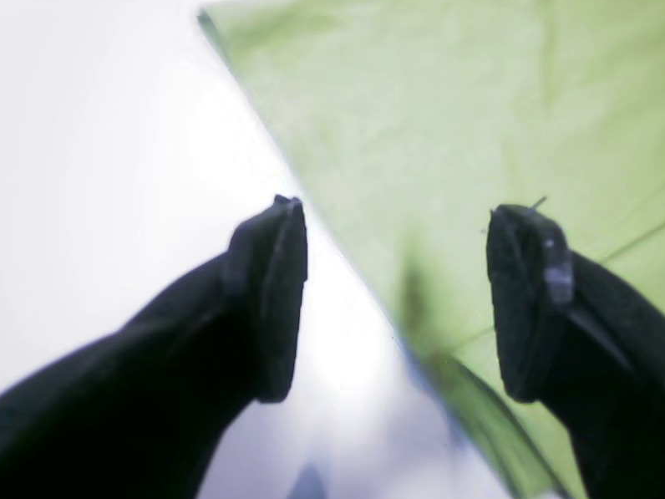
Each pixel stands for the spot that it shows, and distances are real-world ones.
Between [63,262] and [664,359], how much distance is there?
0.22 m

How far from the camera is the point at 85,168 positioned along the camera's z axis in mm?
218

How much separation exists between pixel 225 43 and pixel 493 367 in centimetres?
19.9

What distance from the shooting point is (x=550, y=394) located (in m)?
0.08

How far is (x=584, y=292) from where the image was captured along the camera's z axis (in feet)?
0.23

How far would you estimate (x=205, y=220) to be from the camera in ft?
0.70

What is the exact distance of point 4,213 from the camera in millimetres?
214

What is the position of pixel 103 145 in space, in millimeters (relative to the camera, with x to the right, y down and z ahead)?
(-100, -46, 220)

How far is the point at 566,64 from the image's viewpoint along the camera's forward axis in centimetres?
23.1

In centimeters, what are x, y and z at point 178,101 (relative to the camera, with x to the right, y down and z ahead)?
(-6.9, -6.8, 22.5)

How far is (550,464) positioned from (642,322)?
0.530ft

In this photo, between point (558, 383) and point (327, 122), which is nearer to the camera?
point (558, 383)

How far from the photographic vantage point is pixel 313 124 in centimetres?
22.3

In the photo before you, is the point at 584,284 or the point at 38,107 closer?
the point at 584,284

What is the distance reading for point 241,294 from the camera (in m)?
0.08

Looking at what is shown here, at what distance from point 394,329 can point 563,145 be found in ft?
0.42

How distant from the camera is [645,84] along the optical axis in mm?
230

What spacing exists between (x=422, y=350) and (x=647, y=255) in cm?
12.8

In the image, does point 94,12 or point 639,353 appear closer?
point 639,353

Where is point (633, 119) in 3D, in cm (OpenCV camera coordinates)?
(16.2, -7.1, 22.6)

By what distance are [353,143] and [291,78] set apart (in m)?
0.04
